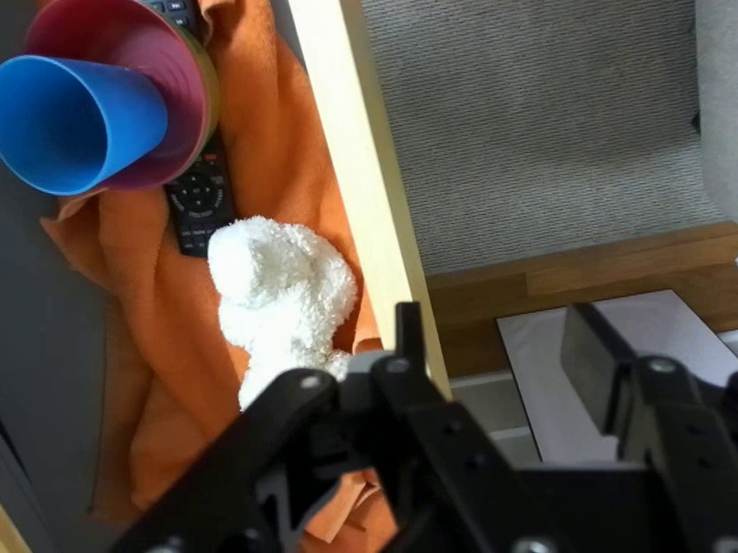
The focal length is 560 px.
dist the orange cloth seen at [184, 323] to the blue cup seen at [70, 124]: 18.2 cm
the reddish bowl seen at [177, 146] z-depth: 39.5 cm
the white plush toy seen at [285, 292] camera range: 40.4 cm
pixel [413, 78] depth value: 95.7 cm
